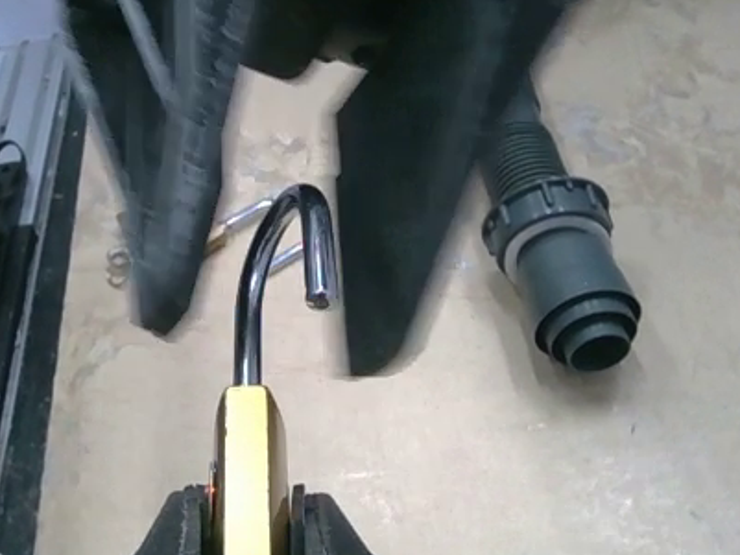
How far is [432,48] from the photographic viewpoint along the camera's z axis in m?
0.155

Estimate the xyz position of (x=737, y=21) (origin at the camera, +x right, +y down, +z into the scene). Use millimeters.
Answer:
(271, -191, 647)

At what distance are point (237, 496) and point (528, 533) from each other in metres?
0.288

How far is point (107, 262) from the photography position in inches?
20.67

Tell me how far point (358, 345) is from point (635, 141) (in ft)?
1.497

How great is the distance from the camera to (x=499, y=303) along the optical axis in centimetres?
47.1

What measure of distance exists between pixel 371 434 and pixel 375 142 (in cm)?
27.5

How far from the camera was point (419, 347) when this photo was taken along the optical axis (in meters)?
0.455

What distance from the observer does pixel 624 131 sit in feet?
1.860

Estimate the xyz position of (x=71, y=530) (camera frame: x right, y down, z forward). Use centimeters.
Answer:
(-15.4, 13.0, 39.0)

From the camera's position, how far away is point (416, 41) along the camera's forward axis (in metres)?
0.162

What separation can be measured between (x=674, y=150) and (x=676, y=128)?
2.4 centimetres

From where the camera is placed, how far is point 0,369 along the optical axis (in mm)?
463

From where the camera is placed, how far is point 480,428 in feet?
1.362

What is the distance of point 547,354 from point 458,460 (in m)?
0.081

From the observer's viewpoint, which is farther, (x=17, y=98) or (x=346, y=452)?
(x=17, y=98)

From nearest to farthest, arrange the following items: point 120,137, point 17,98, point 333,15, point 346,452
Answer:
point 120,137 < point 333,15 < point 346,452 < point 17,98

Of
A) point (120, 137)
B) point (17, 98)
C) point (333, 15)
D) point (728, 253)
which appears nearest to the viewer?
point (120, 137)

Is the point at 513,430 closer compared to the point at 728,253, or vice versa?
the point at 513,430

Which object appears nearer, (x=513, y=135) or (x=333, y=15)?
(x=333, y=15)

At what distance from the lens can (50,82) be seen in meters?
0.688

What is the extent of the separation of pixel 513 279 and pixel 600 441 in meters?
0.096

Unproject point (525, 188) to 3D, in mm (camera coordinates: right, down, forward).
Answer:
(80, -46, 439)
